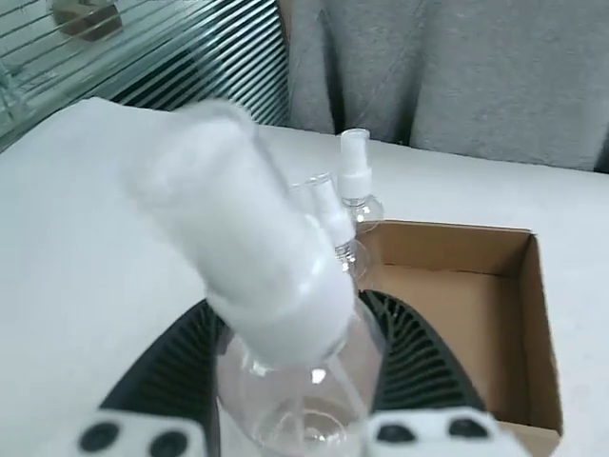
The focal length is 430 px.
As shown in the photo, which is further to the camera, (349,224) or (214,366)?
(349,224)

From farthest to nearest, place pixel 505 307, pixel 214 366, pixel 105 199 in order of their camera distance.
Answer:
pixel 105 199 > pixel 505 307 > pixel 214 366

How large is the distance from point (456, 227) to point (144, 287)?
291 millimetres

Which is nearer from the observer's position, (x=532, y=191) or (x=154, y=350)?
(x=154, y=350)

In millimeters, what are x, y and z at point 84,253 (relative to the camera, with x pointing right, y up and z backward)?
(-245, -26, -457)

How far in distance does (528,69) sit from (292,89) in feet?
0.96

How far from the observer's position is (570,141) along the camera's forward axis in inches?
17.14

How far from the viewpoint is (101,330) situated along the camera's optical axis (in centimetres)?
38.2

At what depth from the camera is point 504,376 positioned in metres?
0.31

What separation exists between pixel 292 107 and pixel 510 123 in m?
0.28

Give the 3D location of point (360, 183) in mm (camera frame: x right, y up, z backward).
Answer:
(30, 31, -288)

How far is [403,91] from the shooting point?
51.1 cm

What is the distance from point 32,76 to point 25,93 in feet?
0.11

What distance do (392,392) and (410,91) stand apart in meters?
0.48

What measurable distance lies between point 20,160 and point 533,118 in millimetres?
666

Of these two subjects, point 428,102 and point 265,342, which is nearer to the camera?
point 265,342

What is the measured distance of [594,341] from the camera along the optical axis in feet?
1.04

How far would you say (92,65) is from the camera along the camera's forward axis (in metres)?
0.79

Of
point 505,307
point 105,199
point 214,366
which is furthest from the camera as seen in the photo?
point 105,199

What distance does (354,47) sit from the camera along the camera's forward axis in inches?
19.61

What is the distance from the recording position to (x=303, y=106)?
58.0cm

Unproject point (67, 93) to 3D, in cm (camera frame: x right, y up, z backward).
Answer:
(-43.5, 23.7, -75.5)

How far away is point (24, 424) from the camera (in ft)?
1.07
